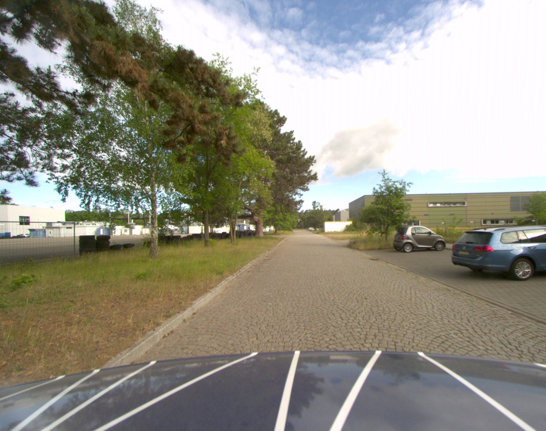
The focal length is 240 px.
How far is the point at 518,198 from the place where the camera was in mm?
61466

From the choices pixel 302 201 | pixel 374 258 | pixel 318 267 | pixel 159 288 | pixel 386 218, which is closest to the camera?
pixel 159 288

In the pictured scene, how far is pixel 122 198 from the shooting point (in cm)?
1078

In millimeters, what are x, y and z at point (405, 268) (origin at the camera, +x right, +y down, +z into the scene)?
(5546, 2178, 9296)

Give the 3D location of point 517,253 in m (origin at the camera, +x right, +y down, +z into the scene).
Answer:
(6.67, 1.02, 5.79)

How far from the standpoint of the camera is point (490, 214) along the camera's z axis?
62065 mm

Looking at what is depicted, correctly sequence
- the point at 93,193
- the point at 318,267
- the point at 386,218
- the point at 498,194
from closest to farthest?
the point at 318,267, the point at 93,193, the point at 386,218, the point at 498,194

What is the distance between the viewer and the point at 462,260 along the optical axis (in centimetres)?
678

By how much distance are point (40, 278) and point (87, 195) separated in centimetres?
457

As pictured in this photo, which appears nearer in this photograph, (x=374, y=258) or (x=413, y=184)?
(x=374, y=258)

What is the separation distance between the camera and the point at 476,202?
62697 millimetres

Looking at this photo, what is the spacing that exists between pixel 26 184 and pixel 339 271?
35.1 ft

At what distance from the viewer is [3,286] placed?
6287 millimetres

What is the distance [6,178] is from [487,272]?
572 inches

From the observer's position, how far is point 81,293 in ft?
18.5

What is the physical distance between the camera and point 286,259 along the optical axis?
13092 mm

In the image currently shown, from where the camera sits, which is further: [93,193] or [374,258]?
[374,258]

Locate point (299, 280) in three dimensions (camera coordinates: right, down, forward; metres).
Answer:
(0.90, 2.08, 7.43)

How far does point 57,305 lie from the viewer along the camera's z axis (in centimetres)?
479

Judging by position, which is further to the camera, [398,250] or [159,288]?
[398,250]

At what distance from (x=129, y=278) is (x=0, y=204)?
20.5 feet

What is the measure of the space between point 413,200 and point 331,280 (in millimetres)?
69879

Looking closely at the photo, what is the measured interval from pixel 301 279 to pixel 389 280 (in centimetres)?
275
